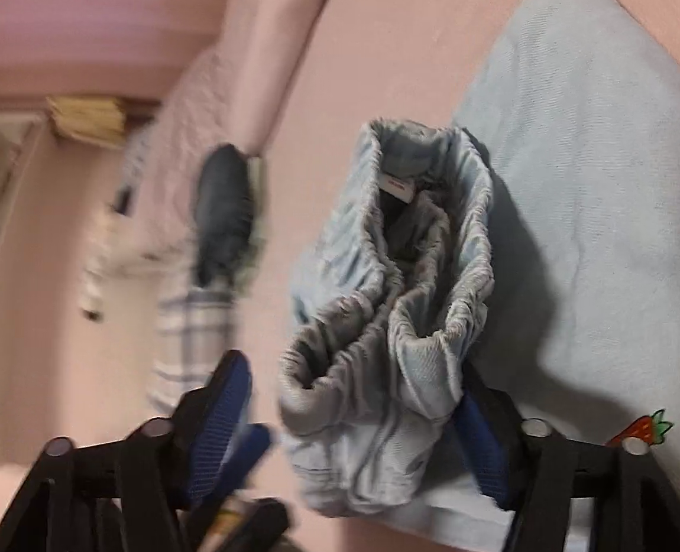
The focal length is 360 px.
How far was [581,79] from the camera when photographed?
0.10 m

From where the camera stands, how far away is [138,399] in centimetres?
125.8

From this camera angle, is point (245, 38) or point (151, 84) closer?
point (245, 38)

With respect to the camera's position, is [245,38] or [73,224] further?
[73,224]

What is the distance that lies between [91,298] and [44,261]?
329mm

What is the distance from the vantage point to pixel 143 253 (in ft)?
3.75

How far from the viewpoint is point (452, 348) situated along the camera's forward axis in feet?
0.30

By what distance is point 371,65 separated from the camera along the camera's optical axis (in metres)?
0.30

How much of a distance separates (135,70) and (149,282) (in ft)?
3.10

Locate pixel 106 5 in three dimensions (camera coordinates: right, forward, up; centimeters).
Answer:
(-92.7, 90.6, 104.5)

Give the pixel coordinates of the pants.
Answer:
(394, 323)

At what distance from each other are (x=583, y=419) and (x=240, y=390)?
0.12m

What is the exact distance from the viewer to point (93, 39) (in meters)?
1.02

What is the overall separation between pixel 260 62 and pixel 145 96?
4.142 ft

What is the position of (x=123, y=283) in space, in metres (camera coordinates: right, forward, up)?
(-0.901, 1.329, -0.040)

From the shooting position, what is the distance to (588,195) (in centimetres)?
10.7

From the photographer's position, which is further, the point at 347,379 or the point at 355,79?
the point at 355,79

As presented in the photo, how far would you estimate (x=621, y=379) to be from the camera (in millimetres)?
91
